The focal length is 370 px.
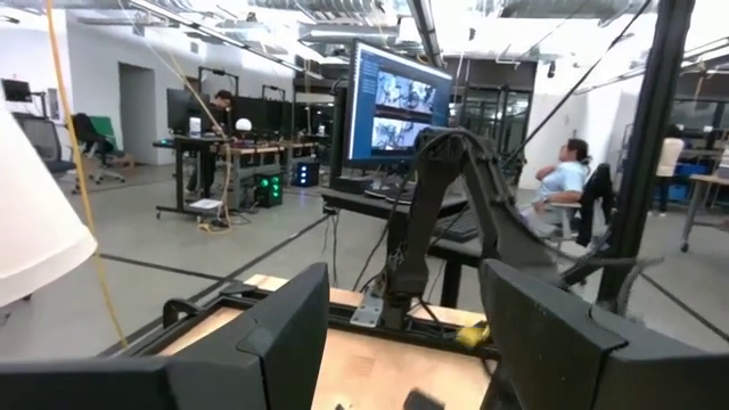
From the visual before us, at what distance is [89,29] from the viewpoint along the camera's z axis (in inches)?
216.66

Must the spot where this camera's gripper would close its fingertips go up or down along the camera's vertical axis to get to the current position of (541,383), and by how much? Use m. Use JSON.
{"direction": "down", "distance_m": 0.017}

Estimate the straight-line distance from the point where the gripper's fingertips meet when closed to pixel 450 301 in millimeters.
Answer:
1702

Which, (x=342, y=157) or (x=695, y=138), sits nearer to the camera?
(x=342, y=157)

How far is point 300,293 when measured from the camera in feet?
0.275

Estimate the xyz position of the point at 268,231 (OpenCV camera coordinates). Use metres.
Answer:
(-1.108, 0.254, 4.125)

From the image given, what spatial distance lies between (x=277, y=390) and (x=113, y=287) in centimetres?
320.6

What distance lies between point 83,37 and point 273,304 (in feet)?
24.059

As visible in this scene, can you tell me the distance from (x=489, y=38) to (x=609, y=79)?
172.2 centimetres

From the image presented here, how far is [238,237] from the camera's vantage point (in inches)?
152.61

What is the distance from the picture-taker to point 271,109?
5.571 metres

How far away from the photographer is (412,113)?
1.534 metres

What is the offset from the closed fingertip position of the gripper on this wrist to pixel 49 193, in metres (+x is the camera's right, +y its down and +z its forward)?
(-0.222, -0.030, 0.133)

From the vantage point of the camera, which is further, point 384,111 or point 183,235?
point 183,235

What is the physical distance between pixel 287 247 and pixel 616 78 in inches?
189.28

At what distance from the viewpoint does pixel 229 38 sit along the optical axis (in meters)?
5.495

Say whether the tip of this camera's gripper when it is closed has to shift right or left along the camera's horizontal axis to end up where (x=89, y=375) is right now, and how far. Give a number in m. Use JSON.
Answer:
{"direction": "left", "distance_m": 0.037}

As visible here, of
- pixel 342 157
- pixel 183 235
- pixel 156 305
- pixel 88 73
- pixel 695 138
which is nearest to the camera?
pixel 342 157

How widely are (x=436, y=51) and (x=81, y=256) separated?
209.02 inches

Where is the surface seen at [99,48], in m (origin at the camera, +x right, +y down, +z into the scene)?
(-4.137, -2.482, 5.637)

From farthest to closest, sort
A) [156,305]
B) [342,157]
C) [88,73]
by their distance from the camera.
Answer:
[88,73]
[156,305]
[342,157]

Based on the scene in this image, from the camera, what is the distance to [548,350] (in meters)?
0.073

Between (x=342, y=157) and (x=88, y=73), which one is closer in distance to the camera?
(x=342, y=157)

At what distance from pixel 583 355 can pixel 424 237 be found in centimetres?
58.1

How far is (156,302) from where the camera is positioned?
248.4 centimetres

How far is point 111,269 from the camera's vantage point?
9.553ft

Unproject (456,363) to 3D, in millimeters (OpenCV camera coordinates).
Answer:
(155, 271, 643)
